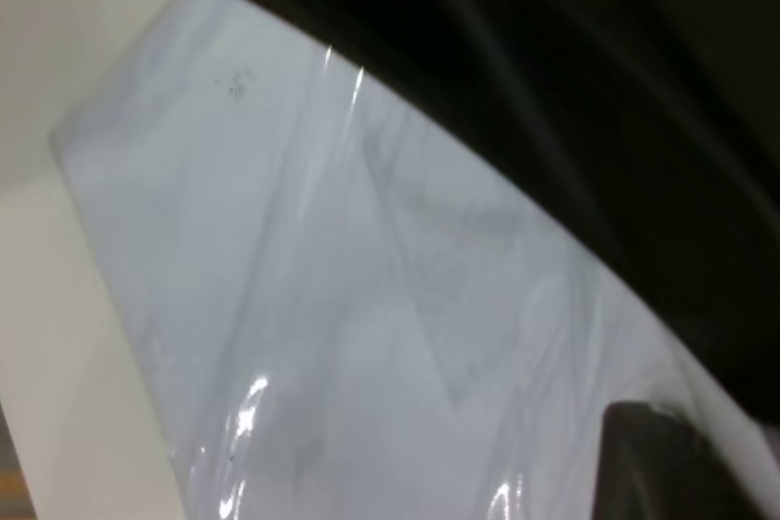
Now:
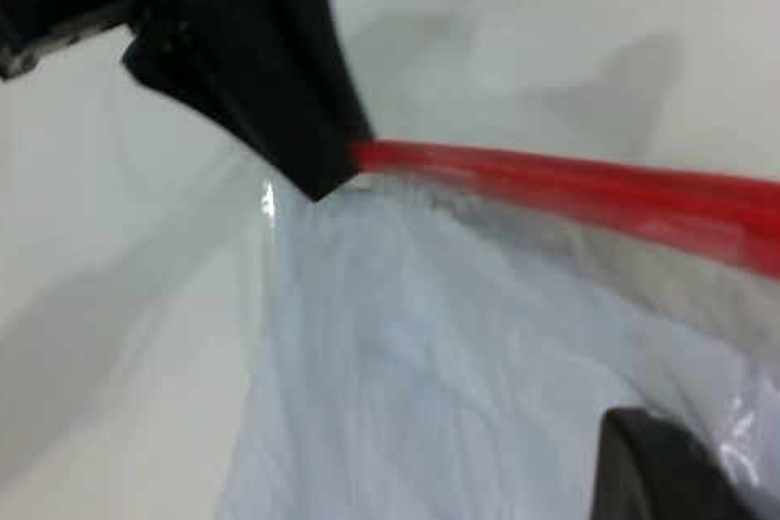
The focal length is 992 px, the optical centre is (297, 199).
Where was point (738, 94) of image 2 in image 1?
out of view
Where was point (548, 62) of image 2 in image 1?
out of view
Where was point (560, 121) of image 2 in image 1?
out of view
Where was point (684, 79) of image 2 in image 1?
out of view
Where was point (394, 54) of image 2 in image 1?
out of view
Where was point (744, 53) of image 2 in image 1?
out of view
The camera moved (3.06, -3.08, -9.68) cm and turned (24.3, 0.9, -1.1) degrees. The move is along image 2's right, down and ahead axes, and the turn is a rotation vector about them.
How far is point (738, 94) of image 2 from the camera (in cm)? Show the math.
Match in image 1: out of view, so can't triangulate
Depth ≈ 37.0 cm
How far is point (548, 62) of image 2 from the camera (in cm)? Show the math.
Match in image 1: out of view, so can't triangulate
Depth ≈ 43.0 cm
